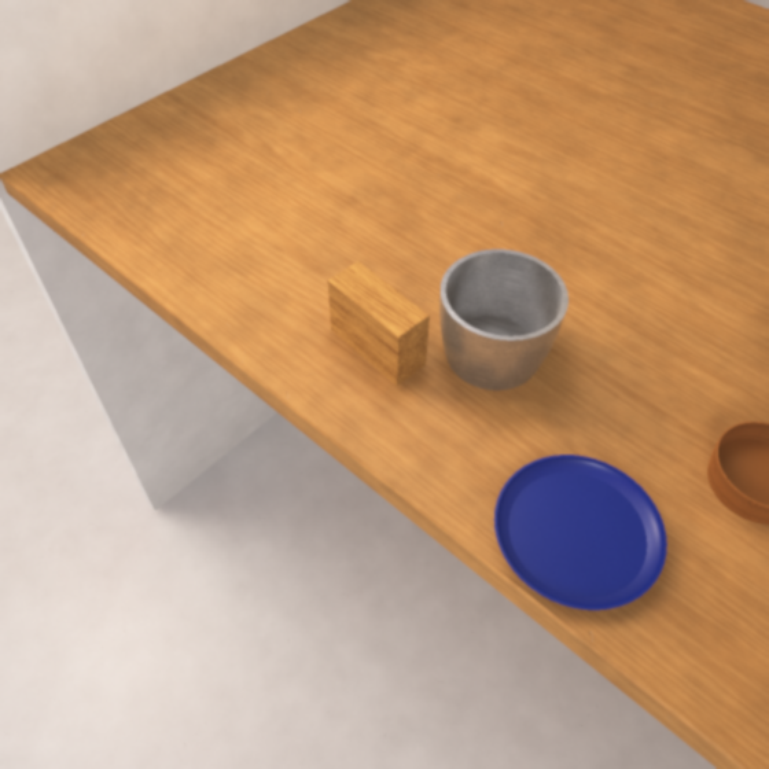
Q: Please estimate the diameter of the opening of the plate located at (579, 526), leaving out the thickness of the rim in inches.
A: 5.1 inches
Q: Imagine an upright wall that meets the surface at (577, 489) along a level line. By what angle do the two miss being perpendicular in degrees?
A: 0°
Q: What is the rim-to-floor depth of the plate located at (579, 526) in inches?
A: 0.3 inches
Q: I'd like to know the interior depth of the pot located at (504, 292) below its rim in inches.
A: 3.0 inches
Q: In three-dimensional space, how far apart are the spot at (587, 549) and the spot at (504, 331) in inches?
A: 9.1 inches
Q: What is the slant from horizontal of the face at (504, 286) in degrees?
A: 83°
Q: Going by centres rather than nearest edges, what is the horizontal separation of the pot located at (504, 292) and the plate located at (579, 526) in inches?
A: 7.7 inches
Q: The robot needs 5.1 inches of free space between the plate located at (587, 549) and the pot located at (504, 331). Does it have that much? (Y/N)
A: N
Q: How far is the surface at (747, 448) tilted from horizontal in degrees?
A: 0°
